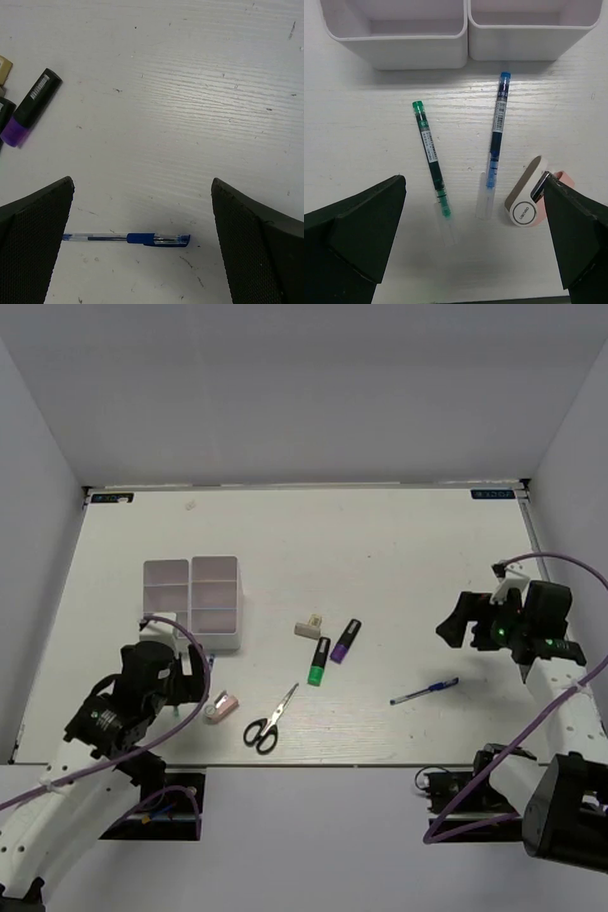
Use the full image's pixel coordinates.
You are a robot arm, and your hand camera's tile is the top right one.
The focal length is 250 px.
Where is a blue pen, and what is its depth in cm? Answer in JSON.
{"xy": [496, 136], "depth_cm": 23.5}
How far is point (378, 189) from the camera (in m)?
0.117
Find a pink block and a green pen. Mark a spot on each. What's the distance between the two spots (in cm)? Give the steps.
Pink block: pixel (528, 201), depth ≈ 22.0 cm
Green pen: pixel (431, 158), depth ≈ 23.3 cm
Offset in the image plane ≈ 9.6 cm
Depth offset = 23.3 - 22.0 = 1.3 cm
Total distance = √(offset in the image plane² + depth offset²) = √(9.6² + 1.3²) = 9.7 cm
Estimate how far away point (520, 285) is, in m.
0.250
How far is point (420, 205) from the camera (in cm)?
24.1
